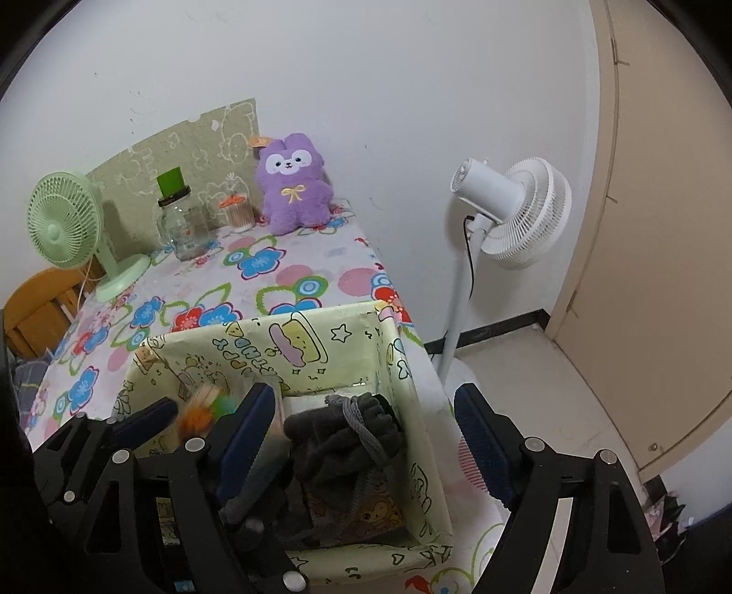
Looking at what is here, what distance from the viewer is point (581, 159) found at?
65.3 cm

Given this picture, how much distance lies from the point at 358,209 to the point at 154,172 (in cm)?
52.2

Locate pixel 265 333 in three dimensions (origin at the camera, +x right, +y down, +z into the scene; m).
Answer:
(-0.066, 0.013, 0.181)

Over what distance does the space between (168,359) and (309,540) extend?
0.548ft

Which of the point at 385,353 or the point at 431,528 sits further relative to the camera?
the point at 385,353

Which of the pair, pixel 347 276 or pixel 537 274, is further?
pixel 537 274

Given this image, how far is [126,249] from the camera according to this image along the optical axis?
0.542 metres

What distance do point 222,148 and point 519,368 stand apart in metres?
1.282

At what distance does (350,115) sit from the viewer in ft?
1.673

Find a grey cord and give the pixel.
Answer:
(354, 418)

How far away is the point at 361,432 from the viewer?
12.1 centimetres

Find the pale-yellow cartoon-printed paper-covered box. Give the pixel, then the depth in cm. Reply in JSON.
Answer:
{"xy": [320, 347], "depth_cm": 19.2}

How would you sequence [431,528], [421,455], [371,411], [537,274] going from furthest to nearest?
[537,274] → [371,411] → [421,455] → [431,528]

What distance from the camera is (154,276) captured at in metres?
0.464

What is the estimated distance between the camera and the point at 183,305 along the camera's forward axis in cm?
37.2

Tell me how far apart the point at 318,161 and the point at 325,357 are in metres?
0.451

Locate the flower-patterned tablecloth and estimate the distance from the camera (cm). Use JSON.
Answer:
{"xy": [284, 270], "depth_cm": 40.8}

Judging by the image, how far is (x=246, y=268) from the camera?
1.402 feet

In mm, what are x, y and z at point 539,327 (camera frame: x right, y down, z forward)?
(874, 69, 1205)

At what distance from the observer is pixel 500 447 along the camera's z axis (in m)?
0.072

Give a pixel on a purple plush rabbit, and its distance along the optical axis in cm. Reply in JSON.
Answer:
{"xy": [295, 183], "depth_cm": 47.1}
